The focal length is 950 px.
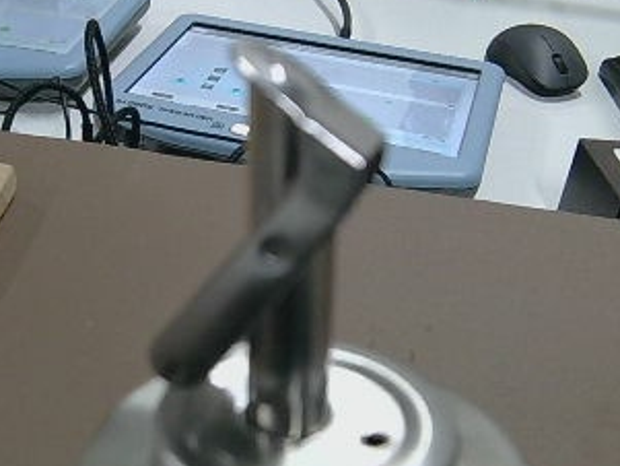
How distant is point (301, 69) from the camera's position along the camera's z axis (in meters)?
0.153

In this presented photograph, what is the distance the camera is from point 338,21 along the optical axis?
98.4 centimetres

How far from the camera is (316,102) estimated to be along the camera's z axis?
147 mm

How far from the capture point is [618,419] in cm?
38.6

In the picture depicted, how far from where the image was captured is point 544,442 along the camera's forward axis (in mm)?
371

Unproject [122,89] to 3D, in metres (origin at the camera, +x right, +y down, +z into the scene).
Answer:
(-0.147, -0.112, 0.735)

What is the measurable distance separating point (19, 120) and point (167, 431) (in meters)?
0.576

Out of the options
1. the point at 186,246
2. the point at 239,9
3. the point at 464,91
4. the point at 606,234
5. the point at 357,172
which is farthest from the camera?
the point at 239,9

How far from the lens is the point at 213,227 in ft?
1.515

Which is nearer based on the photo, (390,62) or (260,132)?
(260,132)

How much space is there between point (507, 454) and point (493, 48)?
767 millimetres

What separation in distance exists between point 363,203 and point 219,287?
350mm

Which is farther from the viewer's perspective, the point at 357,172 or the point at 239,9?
the point at 239,9

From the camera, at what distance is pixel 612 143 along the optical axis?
665 mm

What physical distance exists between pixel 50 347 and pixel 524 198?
0.442 m

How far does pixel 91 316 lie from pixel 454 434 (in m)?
0.245

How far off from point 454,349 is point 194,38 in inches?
20.23

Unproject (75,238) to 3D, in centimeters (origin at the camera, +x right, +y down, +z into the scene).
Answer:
(-11.1, 0.2, 44.2)

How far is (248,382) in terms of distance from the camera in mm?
175

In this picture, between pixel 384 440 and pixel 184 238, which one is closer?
pixel 384 440

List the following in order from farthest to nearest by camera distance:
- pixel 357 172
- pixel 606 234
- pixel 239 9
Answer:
1. pixel 239 9
2. pixel 606 234
3. pixel 357 172

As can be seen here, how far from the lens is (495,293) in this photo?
1.462 feet

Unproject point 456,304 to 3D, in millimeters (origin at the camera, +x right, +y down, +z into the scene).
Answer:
(64, 32, 435)
